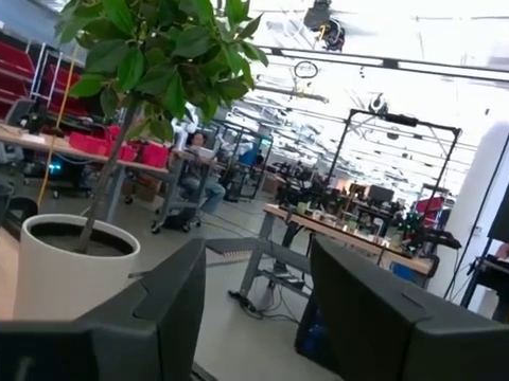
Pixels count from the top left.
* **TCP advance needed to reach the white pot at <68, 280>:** 7.7 inches
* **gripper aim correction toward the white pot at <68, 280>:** 6.6 inches left / 5.8 inches down
